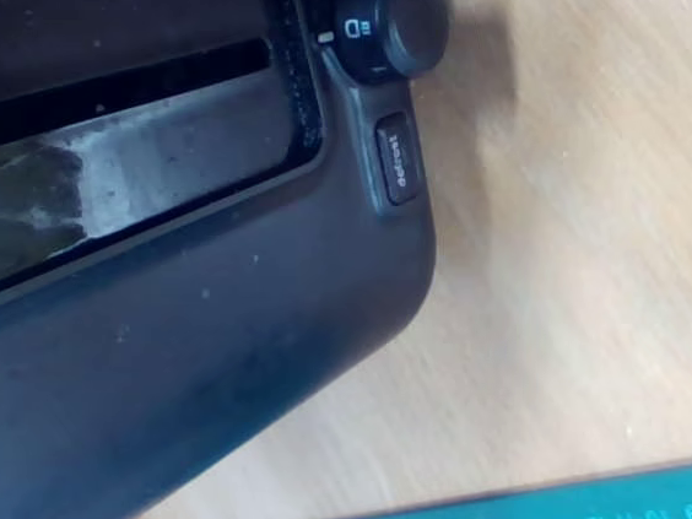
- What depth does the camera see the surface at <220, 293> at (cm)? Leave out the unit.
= 25.5
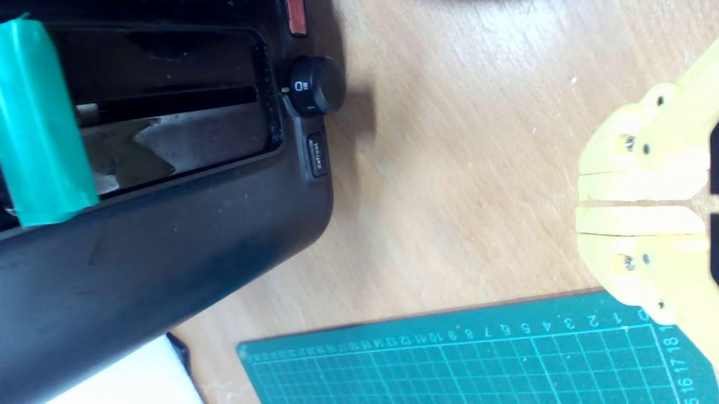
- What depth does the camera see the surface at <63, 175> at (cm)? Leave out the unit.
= 14.5
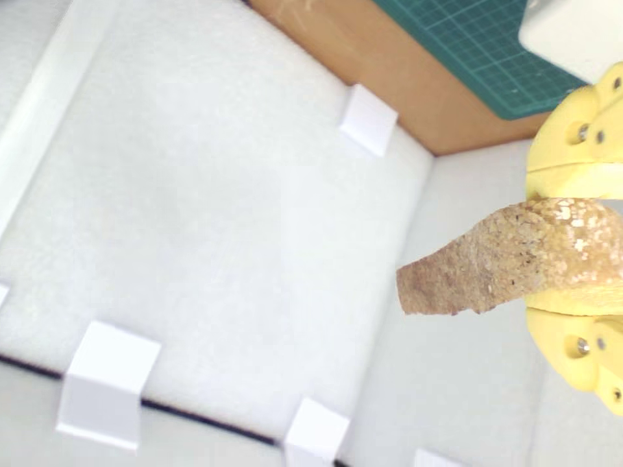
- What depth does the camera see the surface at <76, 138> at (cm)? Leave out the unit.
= 47.7
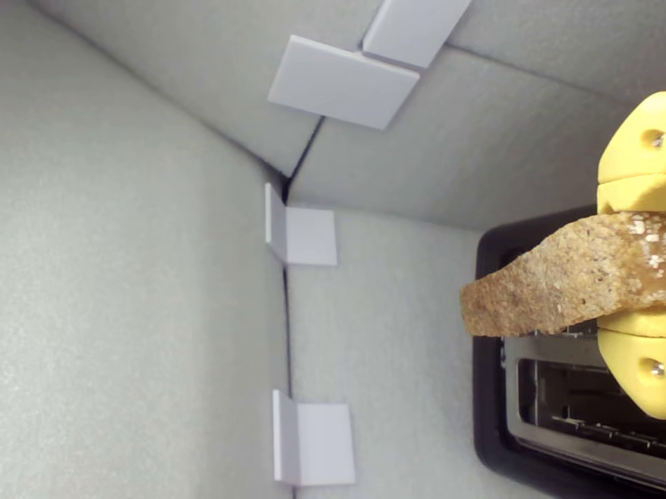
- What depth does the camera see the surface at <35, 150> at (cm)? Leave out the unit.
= 34.8
